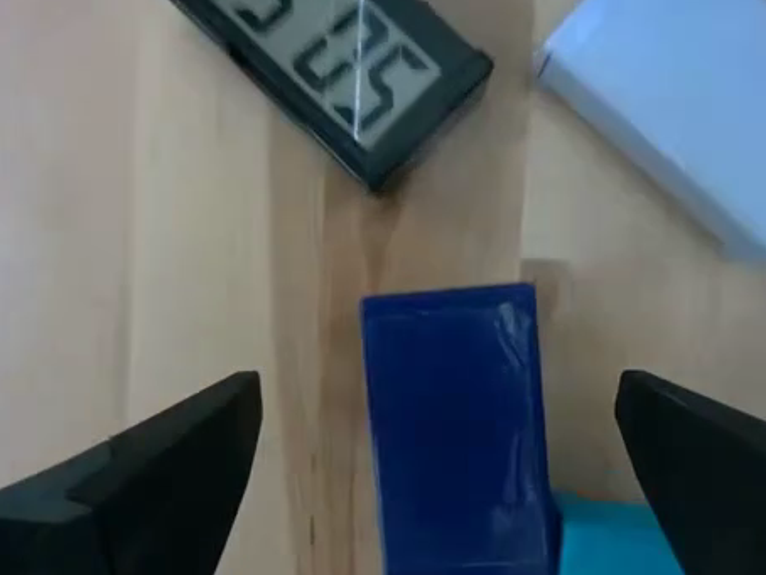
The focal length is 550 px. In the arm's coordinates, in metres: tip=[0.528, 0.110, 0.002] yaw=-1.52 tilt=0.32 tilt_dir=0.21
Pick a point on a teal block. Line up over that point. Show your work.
Teal block: at (618, 562)
Where the gripper would land: (443, 391)
Error right in the image ≈ 0.034 m
Error up in the image ≈ -0.033 m
Image right, in the arm's axes = (cos(yaw), sin(yaw)) = (cos(-1.52), sin(-1.52)) = (0.051, -0.999)
Image up, in the arm's axes = (-sin(yaw), cos(yaw)) = (0.999, 0.051)
Move = error right × image right + error up × image up = 0.034 × (0.051, -0.999) + (-0.033) × (0.999, 0.051) = (-0.031, -0.036) m
New position = tip + move = (0.528, 0.110) + (-0.031, -0.036) = (0.497, 0.074) m
Length of the move = √((-0.031)² + (-0.036)²) = 0.048 m
Lined up to begin with (within 0.02 m)? 0.048 ≥ 0.02, so no
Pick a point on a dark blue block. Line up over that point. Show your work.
Dark blue block: at (453, 368)
Where the gripper would land: (443, 391)
Error right in the image ≈ 0.001 m
Error up in the image ≈ 0.007 m
Image right, in the arm's axes = (cos(yaw), sin(yaw)) = (cos(-1.52), sin(-1.52)) = (0.051, -0.999)
Image up, in the arm's axes = (-sin(yaw), cos(yaw)) = (0.999, 0.051)
Move = error right × image right + error up × image up = 0.001 × (0.051, -0.999) + 0.007 × (0.999, 0.051) = (0.007, -0.001) m
New position = tip + move = (0.528, 0.110) + (0.007, -0.001) = (0.535, 0.109) m
Length of the move = √(0.007² + (-0.001)²) = 0.007 m
Lined up to begin with (within 0.02 m)? 0.007 < 0.02, so yes
